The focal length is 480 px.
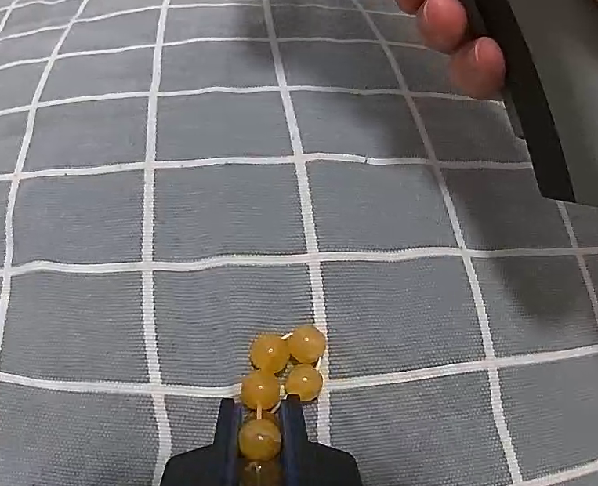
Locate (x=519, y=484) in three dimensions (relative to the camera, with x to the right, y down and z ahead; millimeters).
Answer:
(63, 64, 111)

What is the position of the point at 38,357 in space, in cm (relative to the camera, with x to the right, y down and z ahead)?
(-7.4, 3.1, 12.0)

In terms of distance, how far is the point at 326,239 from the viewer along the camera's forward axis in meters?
0.148

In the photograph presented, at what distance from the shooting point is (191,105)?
0.573 ft

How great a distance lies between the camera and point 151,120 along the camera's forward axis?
0.555ft

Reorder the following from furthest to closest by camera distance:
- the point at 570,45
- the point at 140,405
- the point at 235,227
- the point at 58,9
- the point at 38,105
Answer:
the point at 58,9
the point at 38,105
the point at 235,227
the point at 140,405
the point at 570,45

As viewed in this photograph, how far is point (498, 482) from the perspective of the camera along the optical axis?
0.111 metres

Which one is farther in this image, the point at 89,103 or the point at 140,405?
the point at 89,103

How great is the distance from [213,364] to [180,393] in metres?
0.012

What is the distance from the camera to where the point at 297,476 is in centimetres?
7.9

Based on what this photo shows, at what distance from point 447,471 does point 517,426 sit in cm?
2.6

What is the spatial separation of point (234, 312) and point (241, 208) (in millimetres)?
35

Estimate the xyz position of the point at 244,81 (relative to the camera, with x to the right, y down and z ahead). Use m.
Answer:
(-0.021, -0.064, 0.184)

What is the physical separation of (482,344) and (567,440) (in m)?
0.041

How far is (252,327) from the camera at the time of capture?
5.16 inches

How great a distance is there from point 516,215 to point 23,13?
0.893 ft

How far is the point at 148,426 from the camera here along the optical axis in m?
0.113

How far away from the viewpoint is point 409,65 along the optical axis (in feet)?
0.669

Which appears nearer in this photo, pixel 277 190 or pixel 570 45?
pixel 570 45

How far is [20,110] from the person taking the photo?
17.2 cm

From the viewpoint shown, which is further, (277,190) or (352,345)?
(277,190)

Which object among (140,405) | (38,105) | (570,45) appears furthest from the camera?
(38,105)

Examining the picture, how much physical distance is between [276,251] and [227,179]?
31 mm
